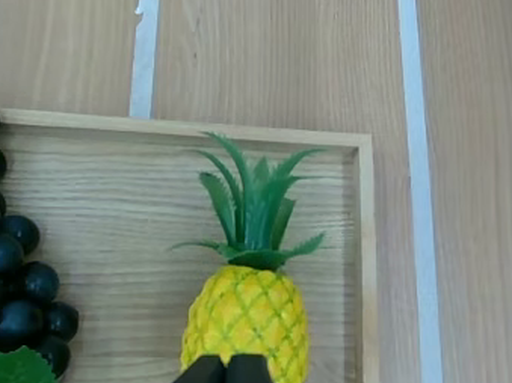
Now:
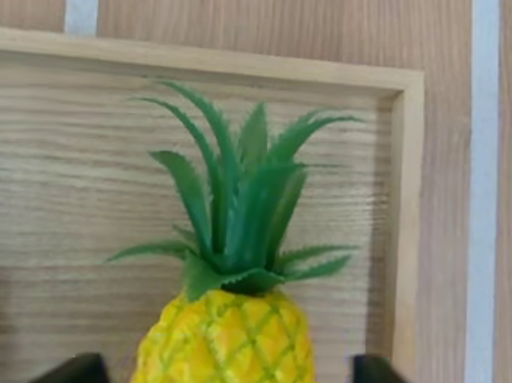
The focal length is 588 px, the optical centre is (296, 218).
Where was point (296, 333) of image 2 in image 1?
[294, 294]
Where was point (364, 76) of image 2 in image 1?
[331, 138]
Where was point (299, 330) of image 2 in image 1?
[296, 293]
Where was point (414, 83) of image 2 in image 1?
[365, 142]
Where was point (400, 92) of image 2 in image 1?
[357, 149]
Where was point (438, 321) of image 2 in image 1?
[397, 310]
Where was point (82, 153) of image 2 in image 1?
[142, 196]
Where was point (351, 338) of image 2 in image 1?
[334, 320]
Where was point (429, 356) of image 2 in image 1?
[393, 336]
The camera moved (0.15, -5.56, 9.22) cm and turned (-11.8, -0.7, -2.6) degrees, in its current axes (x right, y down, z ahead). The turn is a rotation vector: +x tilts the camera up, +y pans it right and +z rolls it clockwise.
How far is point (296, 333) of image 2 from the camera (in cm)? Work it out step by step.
In image 1: (294, 294)
Lens distortion: small
Without the rotation = (294, 294) rotated by (11.8, 0.7, 2.6) degrees = (301, 172)
Parallax in y = 172 - 333 = -161 px
Pixels from centre = 172 - 218 = -46 px
Depth = (focal length * move down - pixels from centre * move ahead) / parallax = (588 * (-5.56) - (-46) * 9.22) / (-161) = (-3269.28 - (-424.12)) / (-161) = -2845.16 / (-161) = 17.7 cm
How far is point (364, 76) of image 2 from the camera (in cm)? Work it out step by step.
In image 1: (331, 138)
Lens distortion: small
Without the rotation = (331, 138) rotated by (11.8, 0.7, 2.6) degrees = (347, 11)
Parallax in y = 11 - 76 = -65 px
Pixels from centre = 11 - 218 = -207 px
Depth = (focal length * move down - pixels from centre * move ahead) / parallax = (588 * (-5.56) - (-207) * 9.22) / (-65) = (-3269.28 - (-1908.54)) / (-65) = -1360.74 / (-65) = 20.9 cm
